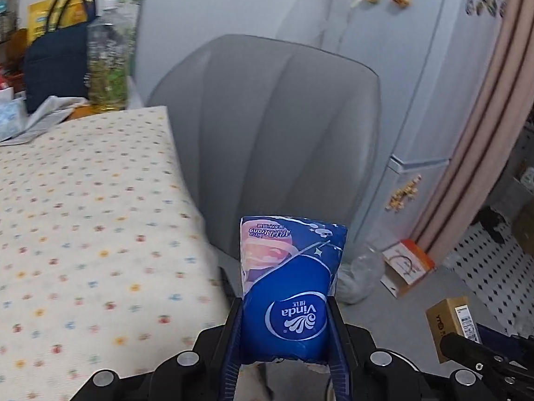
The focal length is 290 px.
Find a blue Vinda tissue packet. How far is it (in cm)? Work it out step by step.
Position in the image: (291, 257)
Edge pixels: (243, 289), (331, 289)
Span in the image = 331 − 243 = 88 px
Real span ≈ 3.5 cm
Distance from the camera = focal length × real span ÷ span in the image = 290 × 3.5 ÷ 88 = 11.5 cm
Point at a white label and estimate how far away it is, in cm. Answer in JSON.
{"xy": [464, 316], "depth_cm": 18.0}
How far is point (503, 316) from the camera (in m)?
1.22
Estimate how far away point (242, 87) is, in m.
0.50
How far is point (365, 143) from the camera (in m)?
0.38
